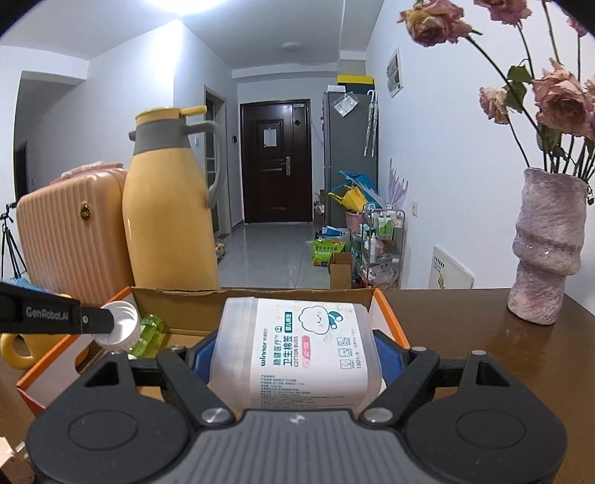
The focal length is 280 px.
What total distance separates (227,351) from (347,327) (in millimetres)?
58

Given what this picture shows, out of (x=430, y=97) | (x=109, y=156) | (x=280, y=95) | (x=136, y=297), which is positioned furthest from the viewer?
(x=280, y=95)

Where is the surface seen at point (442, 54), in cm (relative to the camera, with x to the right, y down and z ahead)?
(68.3, -101.6, 88.3)

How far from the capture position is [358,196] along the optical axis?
242.4cm

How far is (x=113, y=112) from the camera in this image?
2.142m

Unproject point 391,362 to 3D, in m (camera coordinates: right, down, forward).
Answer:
(0.039, 0.039, 0.107)

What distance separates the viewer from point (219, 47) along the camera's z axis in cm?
267.5

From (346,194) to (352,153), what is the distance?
0.528m

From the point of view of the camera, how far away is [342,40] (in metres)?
2.417

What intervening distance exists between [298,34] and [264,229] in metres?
2.969

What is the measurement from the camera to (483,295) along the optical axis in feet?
1.421

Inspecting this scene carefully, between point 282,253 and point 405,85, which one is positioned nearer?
point 405,85

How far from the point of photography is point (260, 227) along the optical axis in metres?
4.490

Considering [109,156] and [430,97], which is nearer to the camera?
[430,97]

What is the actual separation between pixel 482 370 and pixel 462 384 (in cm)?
1.7

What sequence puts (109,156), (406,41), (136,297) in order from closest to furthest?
(136,297) → (406,41) → (109,156)

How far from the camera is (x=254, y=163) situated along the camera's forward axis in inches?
170.19

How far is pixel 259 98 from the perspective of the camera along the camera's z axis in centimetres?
393.5

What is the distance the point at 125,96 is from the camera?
208.3 cm

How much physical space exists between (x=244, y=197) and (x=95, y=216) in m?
4.375

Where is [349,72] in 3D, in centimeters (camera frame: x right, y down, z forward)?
(64.4, -251.1, 284.4)

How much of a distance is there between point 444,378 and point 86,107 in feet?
12.480

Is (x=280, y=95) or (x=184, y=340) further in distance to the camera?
(x=280, y=95)
